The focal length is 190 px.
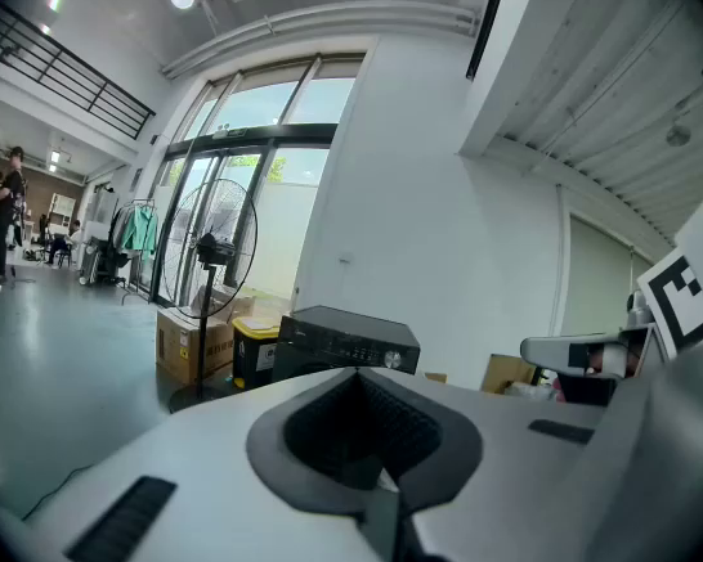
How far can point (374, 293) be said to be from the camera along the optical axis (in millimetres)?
1480

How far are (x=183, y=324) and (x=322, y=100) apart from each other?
2874 millimetres

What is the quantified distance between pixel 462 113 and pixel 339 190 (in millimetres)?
1450

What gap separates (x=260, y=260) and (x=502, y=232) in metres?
2.333

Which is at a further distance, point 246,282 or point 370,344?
point 246,282

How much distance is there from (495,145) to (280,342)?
2.202 meters

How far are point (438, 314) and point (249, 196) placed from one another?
2291 mm

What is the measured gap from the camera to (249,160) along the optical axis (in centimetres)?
211.1

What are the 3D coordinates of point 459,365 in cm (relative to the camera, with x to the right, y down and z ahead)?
(85.1, 68.4, 136.2)

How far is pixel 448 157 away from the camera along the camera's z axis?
1403 mm

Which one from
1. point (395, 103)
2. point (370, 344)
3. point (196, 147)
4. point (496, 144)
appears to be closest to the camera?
point (370, 344)

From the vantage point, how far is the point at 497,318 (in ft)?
4.337

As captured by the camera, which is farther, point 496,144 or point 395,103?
point 395,103

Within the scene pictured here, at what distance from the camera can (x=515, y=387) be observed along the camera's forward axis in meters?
1.135

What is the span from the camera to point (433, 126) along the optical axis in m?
1.423

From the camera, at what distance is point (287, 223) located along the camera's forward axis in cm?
195.9

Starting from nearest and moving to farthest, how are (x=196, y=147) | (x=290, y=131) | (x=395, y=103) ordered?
1. (x=395, y=103)
2. (x=290, y=131)
3. (x=196, y=147)

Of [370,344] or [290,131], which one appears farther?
[290,131]

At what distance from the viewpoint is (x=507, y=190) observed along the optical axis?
4.332 ft

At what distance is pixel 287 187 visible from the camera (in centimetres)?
199.4

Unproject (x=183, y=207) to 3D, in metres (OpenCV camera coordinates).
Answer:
(-2.453, -1.049, 2.219)

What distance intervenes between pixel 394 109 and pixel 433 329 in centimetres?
205.9

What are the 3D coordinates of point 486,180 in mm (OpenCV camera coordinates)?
(1159, -864, 1352)
